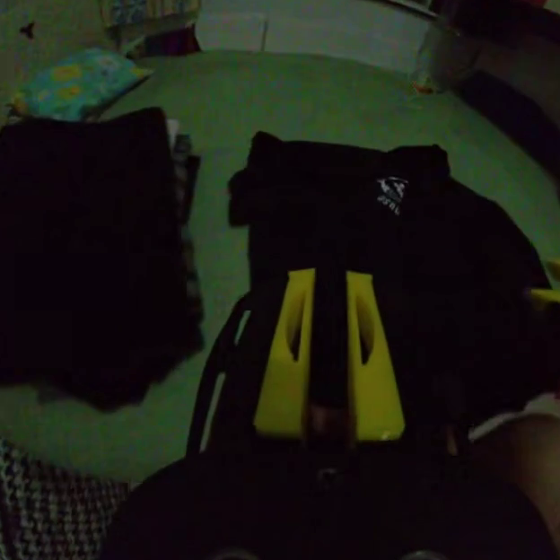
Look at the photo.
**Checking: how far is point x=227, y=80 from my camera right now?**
89.6 centimetres

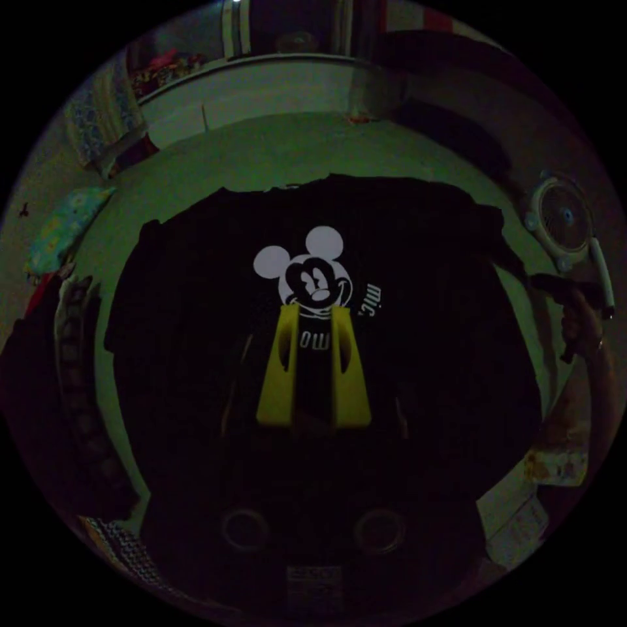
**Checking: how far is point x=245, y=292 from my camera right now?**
24.2 centimetres

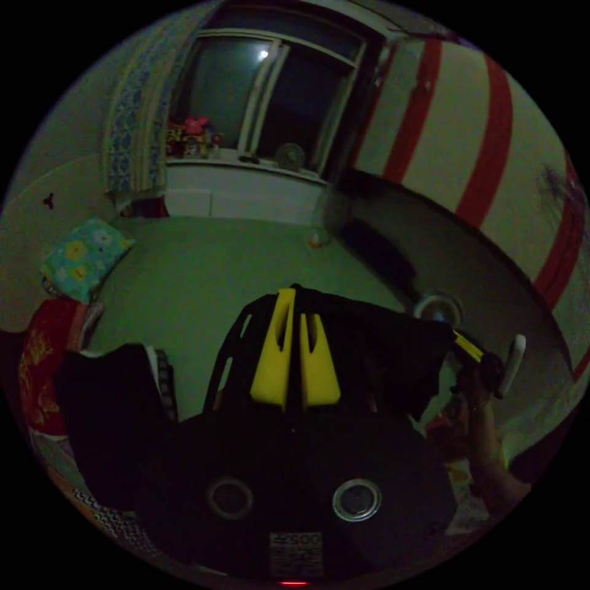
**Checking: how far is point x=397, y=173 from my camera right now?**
80.9 centimetres

